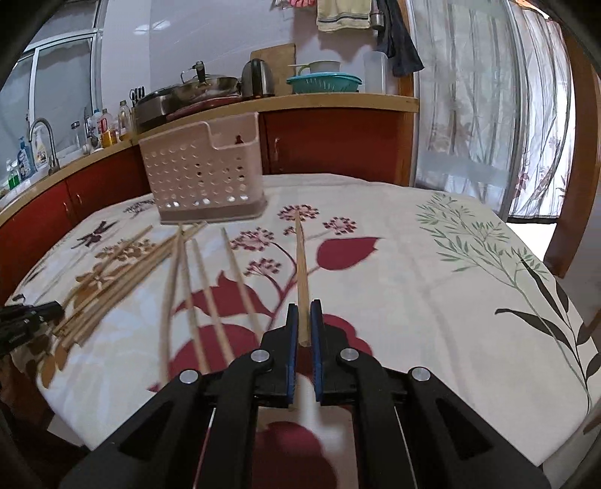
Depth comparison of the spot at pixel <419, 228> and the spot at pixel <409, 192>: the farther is the spot at pixel <409, 192>.
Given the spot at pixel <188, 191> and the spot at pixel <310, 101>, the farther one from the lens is the spot at pixel <310, 101>.
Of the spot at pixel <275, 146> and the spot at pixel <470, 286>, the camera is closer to the spot at pixel <470, 286>.
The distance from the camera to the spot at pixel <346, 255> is 231 mm.
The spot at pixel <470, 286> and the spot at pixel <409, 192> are 242 mm apart.
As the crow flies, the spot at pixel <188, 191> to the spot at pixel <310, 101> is 390 mm.
